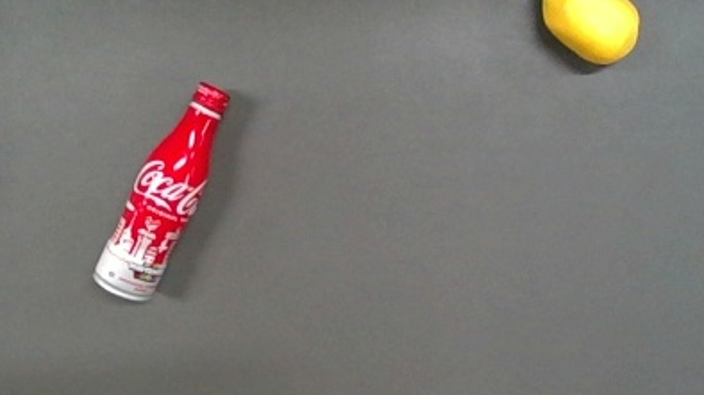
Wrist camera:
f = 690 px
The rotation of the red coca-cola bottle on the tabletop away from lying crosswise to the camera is 63°.
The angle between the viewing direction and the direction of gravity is 4°.
